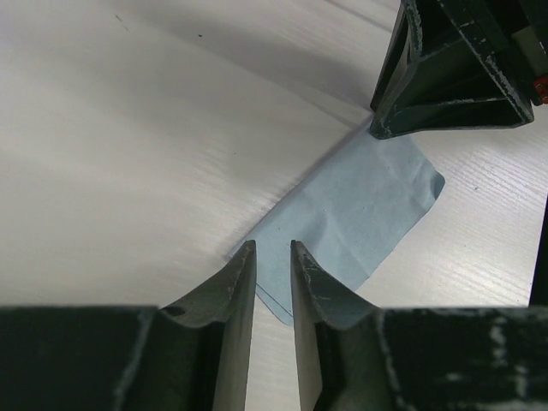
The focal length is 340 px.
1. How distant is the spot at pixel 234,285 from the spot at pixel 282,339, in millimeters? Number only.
99
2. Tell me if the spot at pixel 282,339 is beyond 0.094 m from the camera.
Yes
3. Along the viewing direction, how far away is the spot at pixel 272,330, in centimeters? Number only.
17.9
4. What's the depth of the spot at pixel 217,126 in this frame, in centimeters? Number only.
18.7
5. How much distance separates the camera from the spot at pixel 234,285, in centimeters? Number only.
9.5
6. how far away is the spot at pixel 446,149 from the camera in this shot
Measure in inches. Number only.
9.1
